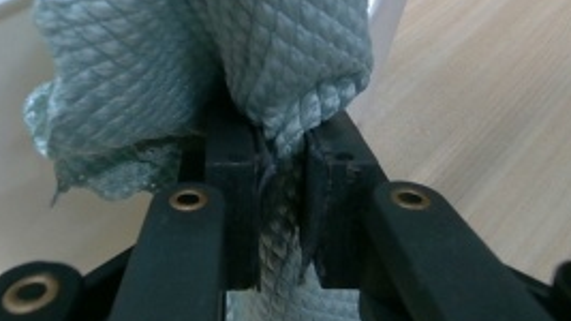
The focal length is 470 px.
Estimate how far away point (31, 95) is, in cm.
8.5
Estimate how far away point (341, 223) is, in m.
0.08
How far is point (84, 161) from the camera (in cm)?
9.4
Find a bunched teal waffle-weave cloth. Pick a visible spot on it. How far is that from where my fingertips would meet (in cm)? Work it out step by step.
Where the fingertips would meet: at (272, 123), depth ≈ 11.4 cm
Bunched teal waffle-weave cloth: at (240, 16), depth ≈ 8.0 cm
Ahead = object depth - fingertip depth = 8.0 - 11.4 = -3.4 cm
Right of the fingertips ≈ -0.8 cm
Down from the fingertips ≈ -2.1 cm
Distance = sqrt(ahead^2 + right^2 + down^2) = sqrt((-3.4)^2 + (-0.8)^2 + (-2.1)^2) = 4.1 cm
